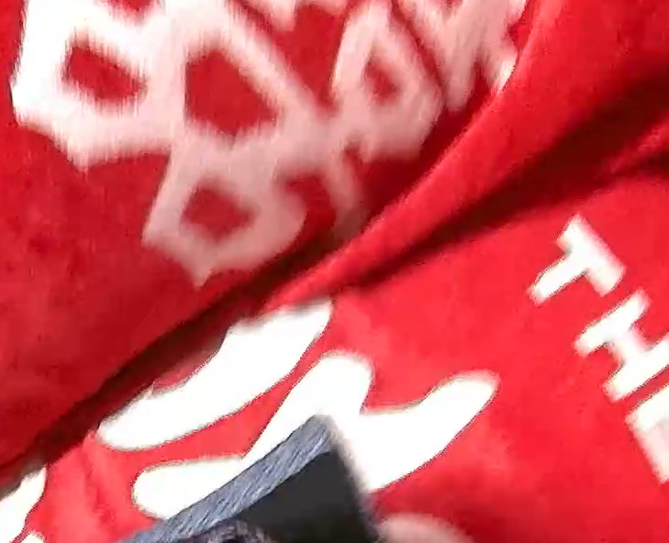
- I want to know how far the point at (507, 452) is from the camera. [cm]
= 20.9
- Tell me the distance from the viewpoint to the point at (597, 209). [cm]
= 24.7
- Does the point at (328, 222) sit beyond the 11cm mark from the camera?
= Yes.
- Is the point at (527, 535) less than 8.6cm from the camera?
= No.
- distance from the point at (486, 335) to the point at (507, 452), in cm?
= 5.1
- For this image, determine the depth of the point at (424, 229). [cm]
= 26.8
